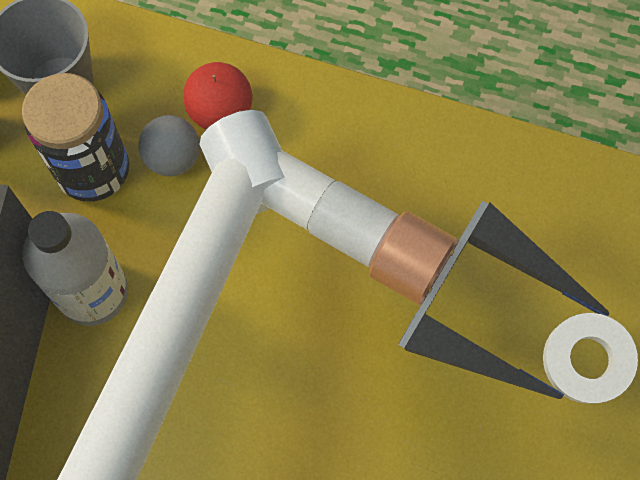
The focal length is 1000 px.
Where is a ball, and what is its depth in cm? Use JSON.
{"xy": [169, 145], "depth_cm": 90.5}
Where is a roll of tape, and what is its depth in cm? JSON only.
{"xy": [614, 346], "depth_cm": 75.2}
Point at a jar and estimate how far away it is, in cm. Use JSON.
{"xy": [75, 136], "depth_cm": 82.4}
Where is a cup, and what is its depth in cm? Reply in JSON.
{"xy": [43, 41], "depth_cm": 96.6}
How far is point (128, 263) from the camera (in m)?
0.92
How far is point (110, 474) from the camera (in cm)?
61.5
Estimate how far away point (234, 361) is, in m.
0.89
